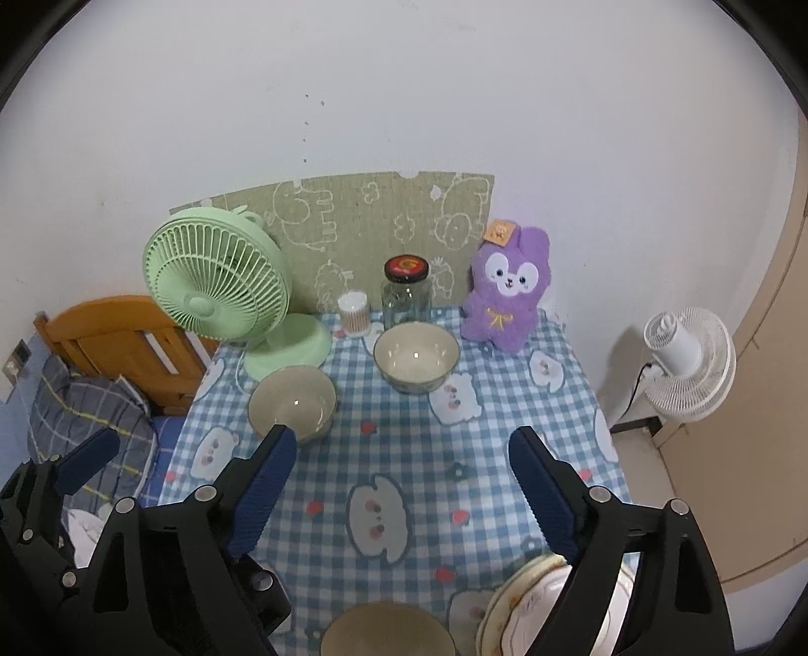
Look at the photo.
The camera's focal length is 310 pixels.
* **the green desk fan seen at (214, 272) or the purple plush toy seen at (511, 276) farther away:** the purple plush toy
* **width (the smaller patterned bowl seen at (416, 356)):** 12 cm
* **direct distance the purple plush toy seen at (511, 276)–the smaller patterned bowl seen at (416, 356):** 20 cm
